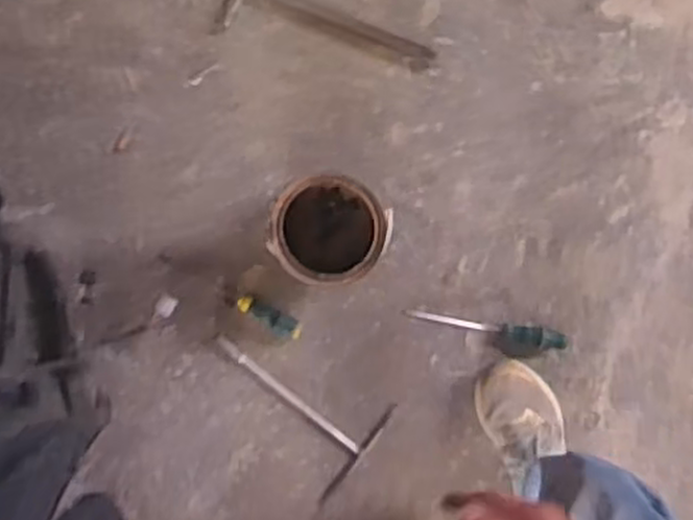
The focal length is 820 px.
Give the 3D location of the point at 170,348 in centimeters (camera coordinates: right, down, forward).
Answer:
(-28.0, 14.0, 131.4)

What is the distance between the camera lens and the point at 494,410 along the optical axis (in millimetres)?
1237

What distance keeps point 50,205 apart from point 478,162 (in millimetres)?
668

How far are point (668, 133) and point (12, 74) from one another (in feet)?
3.297

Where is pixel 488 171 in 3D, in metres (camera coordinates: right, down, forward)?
(0.219, -0.136, 1.270)

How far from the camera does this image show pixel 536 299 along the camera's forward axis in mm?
1294

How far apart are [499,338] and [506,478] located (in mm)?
211

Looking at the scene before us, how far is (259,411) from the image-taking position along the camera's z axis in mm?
1316

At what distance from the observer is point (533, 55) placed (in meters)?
1.236

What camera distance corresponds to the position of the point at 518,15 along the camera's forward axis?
1238 millimetres

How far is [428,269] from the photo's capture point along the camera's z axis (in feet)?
4.221

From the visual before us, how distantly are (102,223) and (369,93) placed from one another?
46.1 centimetres

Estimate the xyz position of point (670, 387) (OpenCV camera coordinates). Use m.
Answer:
(0.502, 0.198, 1.298)

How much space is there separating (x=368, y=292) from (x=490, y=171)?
26.4cm

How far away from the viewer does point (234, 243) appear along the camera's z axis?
1.286m

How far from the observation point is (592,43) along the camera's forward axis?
48.55 inches

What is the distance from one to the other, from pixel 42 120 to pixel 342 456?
0.706 m

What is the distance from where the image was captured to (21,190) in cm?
127.5
